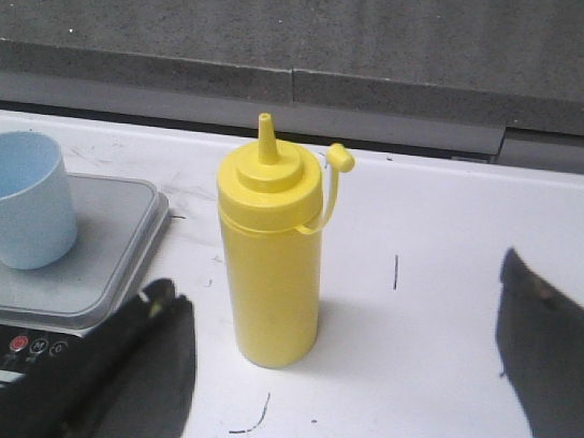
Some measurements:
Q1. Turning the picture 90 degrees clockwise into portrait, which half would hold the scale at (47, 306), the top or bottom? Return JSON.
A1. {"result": "top"}

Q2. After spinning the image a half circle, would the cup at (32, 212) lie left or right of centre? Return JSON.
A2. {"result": "right"}

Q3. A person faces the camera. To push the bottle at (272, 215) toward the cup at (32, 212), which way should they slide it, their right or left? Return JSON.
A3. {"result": "right"}

